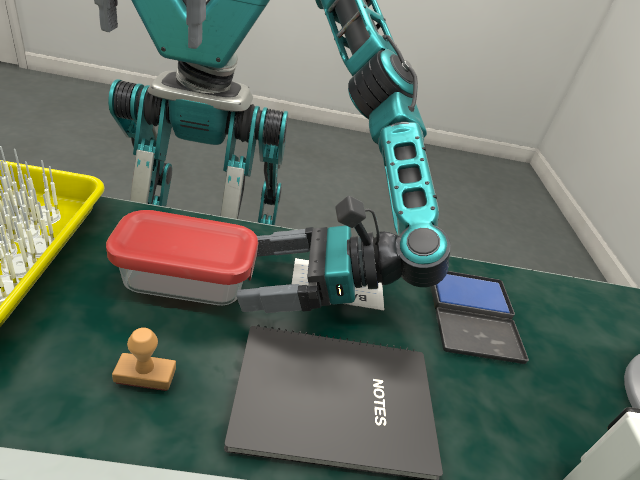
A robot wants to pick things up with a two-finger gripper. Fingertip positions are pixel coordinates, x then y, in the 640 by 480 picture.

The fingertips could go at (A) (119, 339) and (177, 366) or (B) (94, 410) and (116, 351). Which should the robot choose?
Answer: A

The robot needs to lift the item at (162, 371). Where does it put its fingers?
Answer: [[110, 346], [176, 367]]

